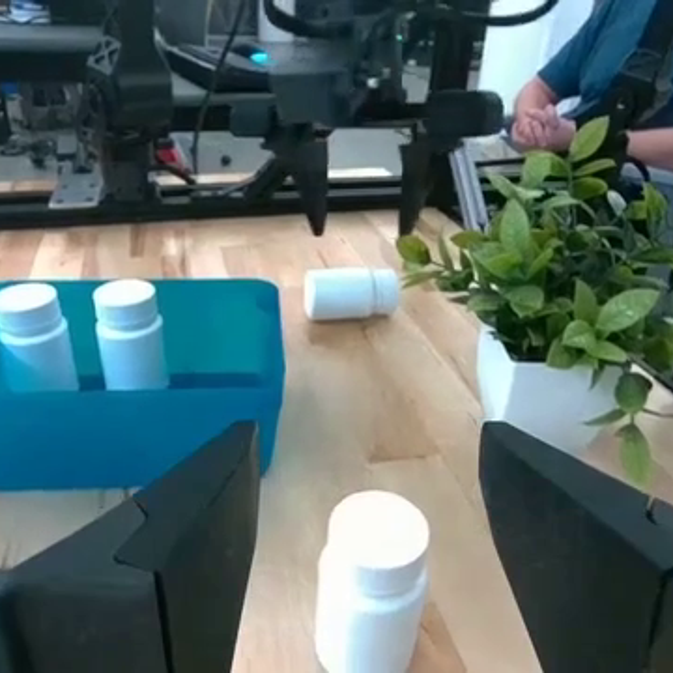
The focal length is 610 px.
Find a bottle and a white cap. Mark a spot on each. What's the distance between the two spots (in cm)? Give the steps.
Bottle: at (372, 582), depth ≈ 20.6 cm
White cap: at (376, 544), depth ≈ 20.9 cm
Difference in the image plane ≈ 1.2 cm
Depth difference = 20.9 − 20.6 = 0.3 cm
Total distance = √(difference in the image plane² + depth difference²) = √(1.2² + 0.3²) = 1.2 cm
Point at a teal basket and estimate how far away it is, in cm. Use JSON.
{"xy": [98, 438], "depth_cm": 29.9}
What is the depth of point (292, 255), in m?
0.607
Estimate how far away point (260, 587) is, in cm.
27.6
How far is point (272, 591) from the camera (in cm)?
27.5
